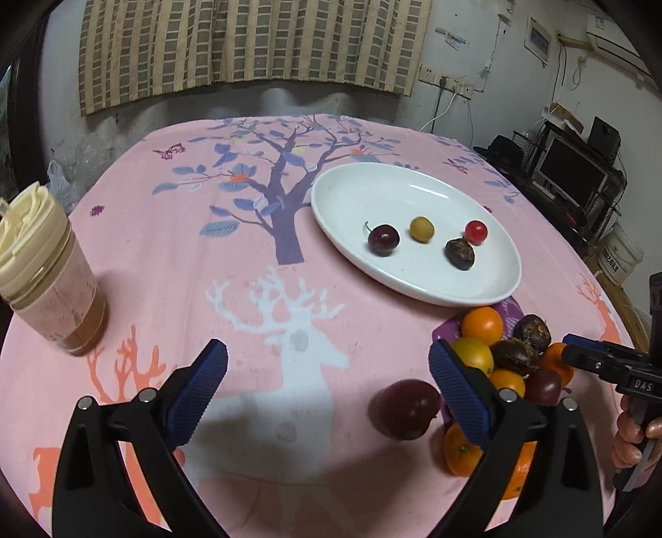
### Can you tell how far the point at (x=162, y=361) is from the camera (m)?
about 0.14 m

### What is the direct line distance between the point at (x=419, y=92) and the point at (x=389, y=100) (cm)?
about 17 cm

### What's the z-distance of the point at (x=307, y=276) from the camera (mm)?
about 219 mm

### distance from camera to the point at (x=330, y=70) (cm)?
about 77 cm

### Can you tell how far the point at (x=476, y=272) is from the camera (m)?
about 0.25 m

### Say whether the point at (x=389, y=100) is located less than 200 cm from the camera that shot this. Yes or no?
yes

